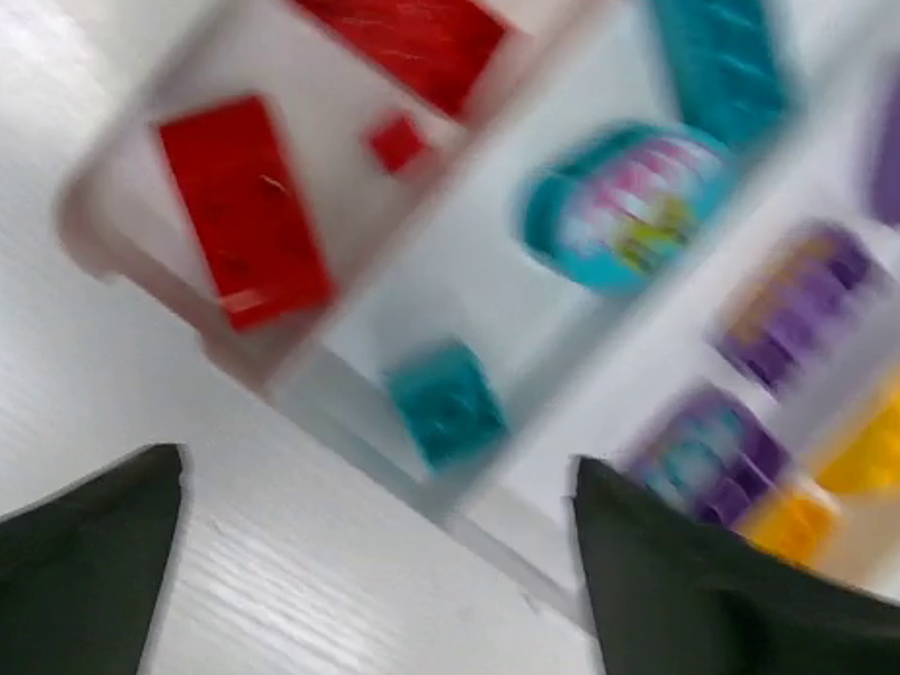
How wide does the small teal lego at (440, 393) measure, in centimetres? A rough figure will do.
approximately 3 cm
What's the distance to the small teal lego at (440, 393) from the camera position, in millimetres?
approximately 258 mm
